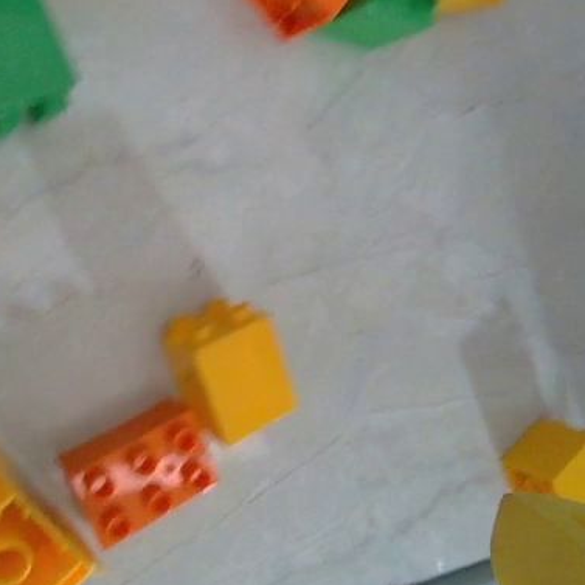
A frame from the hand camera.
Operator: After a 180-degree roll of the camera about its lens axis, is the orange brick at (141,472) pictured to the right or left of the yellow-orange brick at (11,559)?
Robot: left
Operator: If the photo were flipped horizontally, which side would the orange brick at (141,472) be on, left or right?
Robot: right
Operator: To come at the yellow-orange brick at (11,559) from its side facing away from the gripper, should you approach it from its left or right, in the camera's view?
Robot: left
